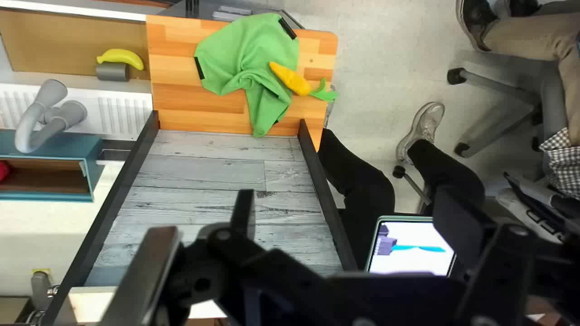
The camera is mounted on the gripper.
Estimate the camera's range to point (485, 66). 130.6 centimeters.
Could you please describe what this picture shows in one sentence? A view past dark gripper parts shows a grey wood-patterned surface and a wooden board with a green cloth and an orange carrot-like object on it, with a banana-like object nearby and people seated to the right.
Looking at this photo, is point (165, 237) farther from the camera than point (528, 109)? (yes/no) No.
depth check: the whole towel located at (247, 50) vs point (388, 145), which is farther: Point (388, 145).
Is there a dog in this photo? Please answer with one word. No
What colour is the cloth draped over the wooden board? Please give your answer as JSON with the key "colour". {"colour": "green"}
